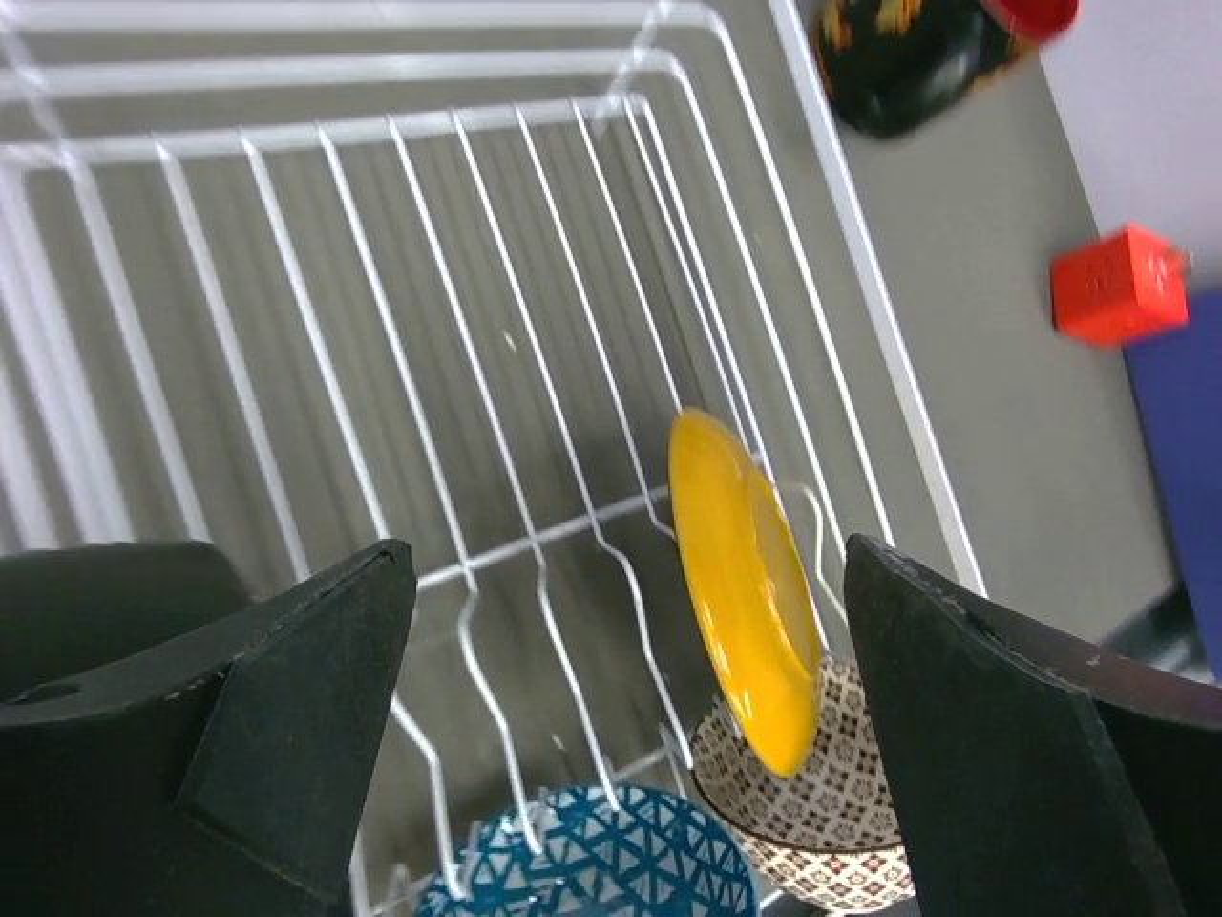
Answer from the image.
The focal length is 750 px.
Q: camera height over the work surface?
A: The camera is at 32.5 centimetres.
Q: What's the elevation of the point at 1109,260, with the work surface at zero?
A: It's 4.3 centimetres up.
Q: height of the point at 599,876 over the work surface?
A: It's 3.8 centimetres up.
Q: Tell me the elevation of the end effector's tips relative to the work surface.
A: I'd estimate 19.1 centimetres.
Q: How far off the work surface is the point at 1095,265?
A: Its height is 3.3 centimetres.
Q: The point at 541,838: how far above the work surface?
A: Its height is 2.9 centimetres.
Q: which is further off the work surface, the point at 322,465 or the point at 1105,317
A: The point at 1105,317 is higher.
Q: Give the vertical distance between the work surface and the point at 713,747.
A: It's 3.3 centimetres up.
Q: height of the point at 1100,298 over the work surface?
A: Its height is 3.5 centimetres.
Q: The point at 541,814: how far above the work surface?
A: Its height is 2.9 centimetres.
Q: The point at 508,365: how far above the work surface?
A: Its height is 0.0 centimetres.
